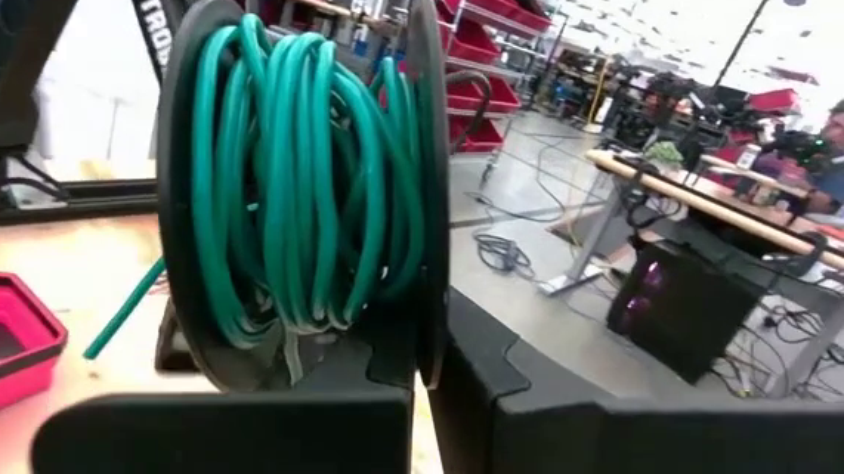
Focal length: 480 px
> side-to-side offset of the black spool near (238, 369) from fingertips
4.0 centimetres to the left
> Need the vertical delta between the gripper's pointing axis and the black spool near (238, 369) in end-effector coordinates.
1.3 centimetres down
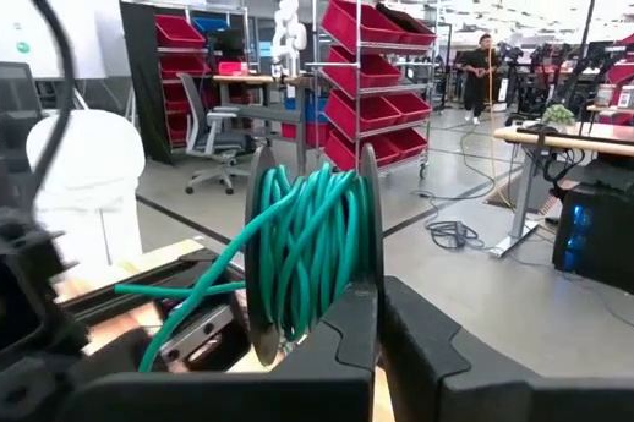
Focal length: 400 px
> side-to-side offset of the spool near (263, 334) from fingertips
3.2 centimetres to the left
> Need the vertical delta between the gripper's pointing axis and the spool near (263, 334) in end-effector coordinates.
1.2 centimetres down
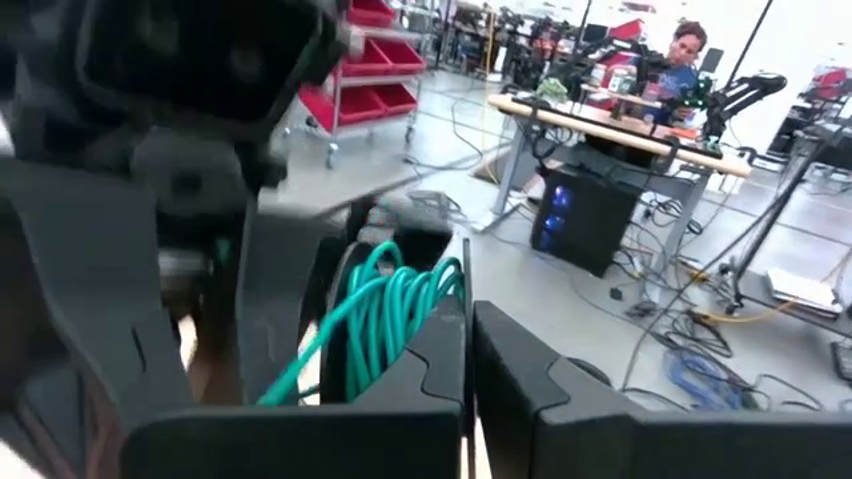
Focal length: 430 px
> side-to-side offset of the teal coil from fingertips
2.0 centimetres to the left
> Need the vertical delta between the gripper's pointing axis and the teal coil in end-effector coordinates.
0.2 centimetres up
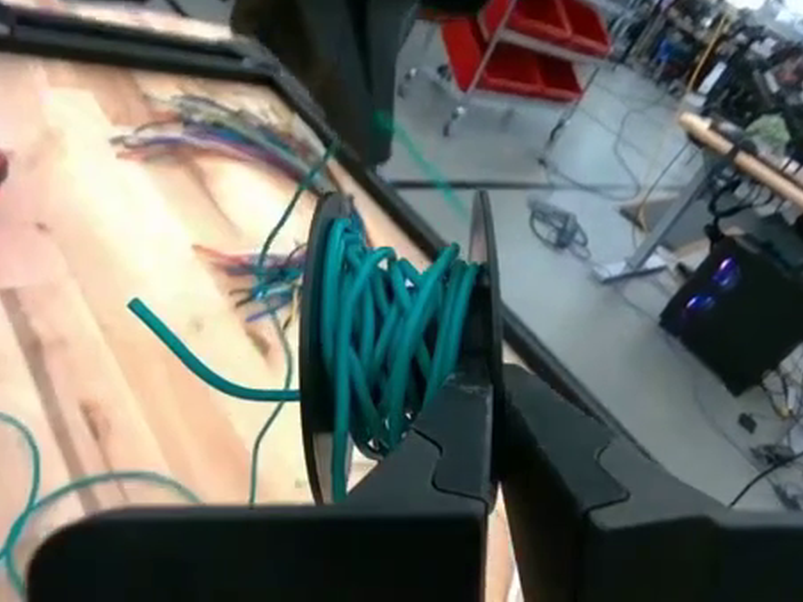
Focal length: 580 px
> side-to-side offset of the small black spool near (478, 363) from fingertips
0.3 centimetres to the left
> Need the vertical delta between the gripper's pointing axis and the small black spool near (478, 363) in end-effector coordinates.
0.6 centimetres up
